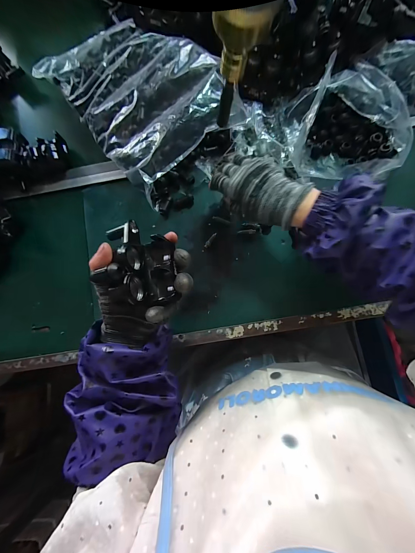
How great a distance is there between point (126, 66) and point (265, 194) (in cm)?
29.9

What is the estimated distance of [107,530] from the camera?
0.187 m

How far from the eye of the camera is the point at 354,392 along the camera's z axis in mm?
223

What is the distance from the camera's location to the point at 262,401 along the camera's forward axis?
0.806 ft

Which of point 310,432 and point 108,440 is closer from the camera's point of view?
point 310,432

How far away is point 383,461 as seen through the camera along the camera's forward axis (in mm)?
162

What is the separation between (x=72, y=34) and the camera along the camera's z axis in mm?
615

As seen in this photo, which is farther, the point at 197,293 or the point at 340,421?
the point at 197,293

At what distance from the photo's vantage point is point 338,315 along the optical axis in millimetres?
352

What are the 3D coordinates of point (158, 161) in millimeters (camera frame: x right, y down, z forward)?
(-78, -182, 374)

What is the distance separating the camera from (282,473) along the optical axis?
0.184m

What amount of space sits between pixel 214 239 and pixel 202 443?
26.8 centimetres

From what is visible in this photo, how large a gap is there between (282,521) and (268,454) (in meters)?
0.041

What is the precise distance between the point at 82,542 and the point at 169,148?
1.505 feet

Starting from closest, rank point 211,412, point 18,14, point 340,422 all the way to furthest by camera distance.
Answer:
point 340,422
point 211,412
point 18,14

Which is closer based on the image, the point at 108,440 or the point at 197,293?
the point at 108,440

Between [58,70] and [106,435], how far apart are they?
0.515 m

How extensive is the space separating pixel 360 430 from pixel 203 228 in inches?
12.17

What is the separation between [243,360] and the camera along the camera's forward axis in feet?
1.309

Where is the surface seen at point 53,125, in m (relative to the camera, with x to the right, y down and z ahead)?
(-0.307, -0.300, 0.470)

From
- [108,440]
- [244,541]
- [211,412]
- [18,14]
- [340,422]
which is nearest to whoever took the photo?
[244,541]

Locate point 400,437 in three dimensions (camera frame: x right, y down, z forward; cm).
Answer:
(14.7, 12.3, 18.0)

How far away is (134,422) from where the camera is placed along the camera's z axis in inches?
10.06
